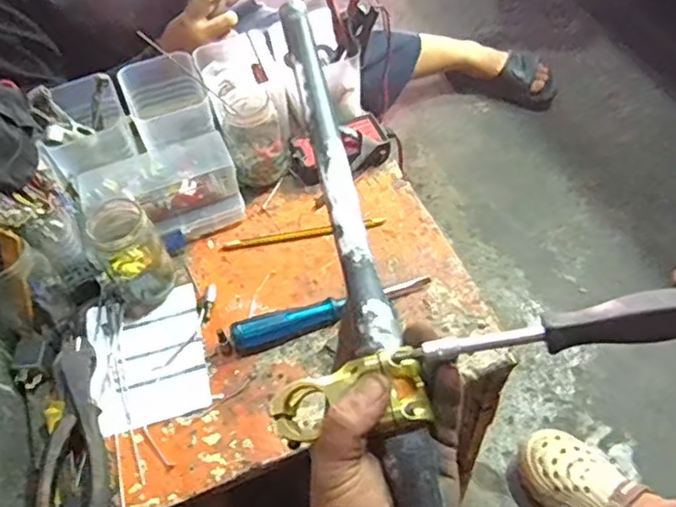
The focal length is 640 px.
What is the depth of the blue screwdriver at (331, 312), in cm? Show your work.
Edges: (230, 343), (430, 281)
True size parallel to the image plane: about 20.4 cm
Size in the image = sqrt((430 - 230)^2 + (343 - 281)^2) = 209 px
Depth = focal length * true size / size in the image = 640 * 20.4 / 209 = 62.5 cm
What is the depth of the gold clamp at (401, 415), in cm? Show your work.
Edges: (274, 424), (424, 383)
True size parallel to the image plane: about 9.1 cm
Size in the image = sqrt((424 - 274)^2 + (424 - 383)^2) = 156 px
Depth = focal length * true size / size in the image = 640 * 9.1 / 156 = 37.3 cm
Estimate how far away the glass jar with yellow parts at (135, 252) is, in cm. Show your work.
Edges: (106, 201), (157, 305)
True size parallel to the image plane: about 11.3 cm
Size in the image = sqrt((157 - 106)^2 + (305 - 201)^2) = 116 px
Depth = focal length * true size / size in the image = 640 * 11.3 / 116 = 62.3 cm
